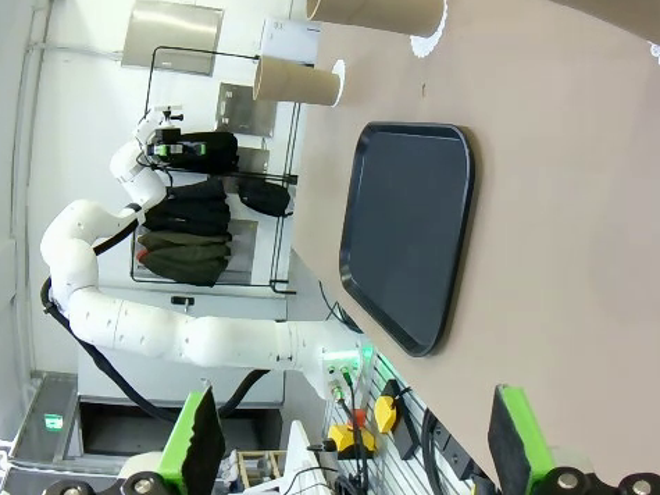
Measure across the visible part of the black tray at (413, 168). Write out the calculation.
Real size ~ 26.5 cm
Edges: (388, 331), (421, 124)
Apparent size = sqrt((421 - 388)**2 + (331 - 124)**2) = 210 px
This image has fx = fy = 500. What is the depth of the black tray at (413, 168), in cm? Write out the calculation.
Distance from the camera = focal length * real size / apparent size = 500 * 26.5 / 210 = 63.1 cm
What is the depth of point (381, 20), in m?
0.565
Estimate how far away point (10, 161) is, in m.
3.342
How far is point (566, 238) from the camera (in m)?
0.368
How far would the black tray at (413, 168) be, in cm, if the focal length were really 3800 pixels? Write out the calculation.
Distance from the camera = focal length * real size / apparent size = 3800 * 26.5 / 210 = 479.5 cm
